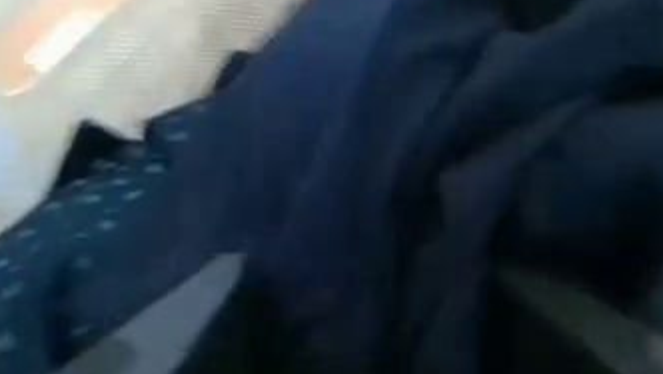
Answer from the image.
Input: camera to the point at (x=16, y=177) distance pls
Output: 26.9cm
Input: Let me check the distance from the point at (x=336, y=173) to the point at (x=64, y=35).
Output: 21.7cm
Input: Say which is more distant from the camera: the point at (x=64, y=35) or the point at (x=496, y=323).
Output: the point at (x=64, y=35)
Input: depth of the point at (x=608, y=117)
Output: 8.4cm
Input: Does the gap between the lens and the point at (x=336, y=173) exceed 5cm? (yes/no)
Output: yes
Input: Which is at a greater distance from the camera, the point at (x=250, y=103) or the point at (x=466, y=287)?
Output: the point at (x=250, y=103)
Input: need distance the point at (x=466, y=287) to the point at (x=250, y=103)
Output: 4.9cm
Input: Can you estimate how far the point at (x=16, y=177) is from the point at (x=496, y=323)?
Output: 23.7cm
